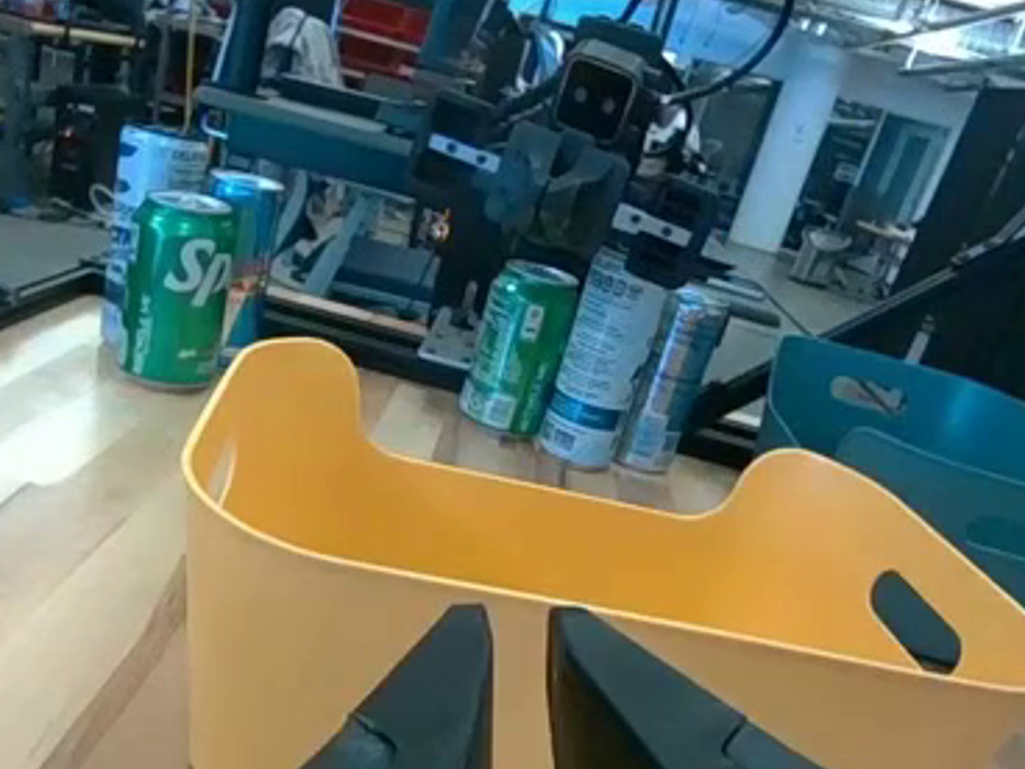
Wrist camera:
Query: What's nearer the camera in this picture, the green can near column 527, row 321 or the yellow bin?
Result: yellow bin
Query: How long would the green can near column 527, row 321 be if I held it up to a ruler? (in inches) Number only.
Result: 5
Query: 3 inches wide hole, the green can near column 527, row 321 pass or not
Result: Yes.
